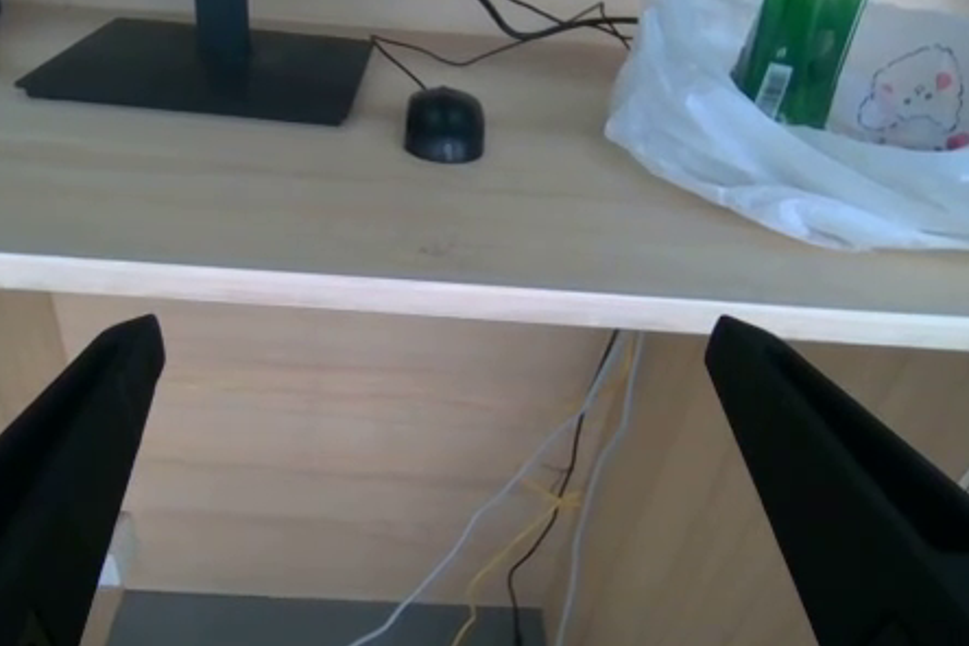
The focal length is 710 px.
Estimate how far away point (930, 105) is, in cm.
48.3
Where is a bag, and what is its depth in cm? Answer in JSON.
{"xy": [826, 147], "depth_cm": 34.5}
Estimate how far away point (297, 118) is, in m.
0.449
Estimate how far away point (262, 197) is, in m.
0.364
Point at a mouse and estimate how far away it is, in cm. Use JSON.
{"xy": [446, 123], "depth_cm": 41.7}
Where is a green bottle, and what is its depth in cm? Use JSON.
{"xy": [804, 40], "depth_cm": 41.4}
